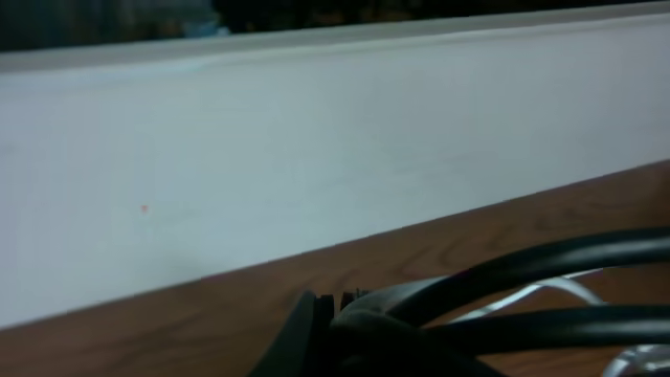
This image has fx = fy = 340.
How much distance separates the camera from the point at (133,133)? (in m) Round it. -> ~0.44 m
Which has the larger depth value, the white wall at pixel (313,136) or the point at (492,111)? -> The point at (492,111)
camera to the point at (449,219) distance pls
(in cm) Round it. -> ~72 cm
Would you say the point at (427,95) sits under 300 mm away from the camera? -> No
